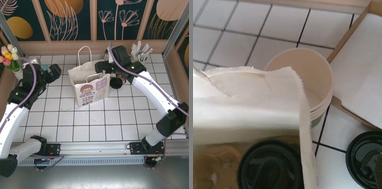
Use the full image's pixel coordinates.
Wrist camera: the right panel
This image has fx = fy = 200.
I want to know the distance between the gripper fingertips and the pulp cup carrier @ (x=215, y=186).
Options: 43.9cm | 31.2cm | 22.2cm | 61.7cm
31.2cm
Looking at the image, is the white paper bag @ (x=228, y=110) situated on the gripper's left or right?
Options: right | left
left
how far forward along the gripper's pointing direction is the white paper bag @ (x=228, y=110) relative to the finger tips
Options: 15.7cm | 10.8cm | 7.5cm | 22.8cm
10.8cm
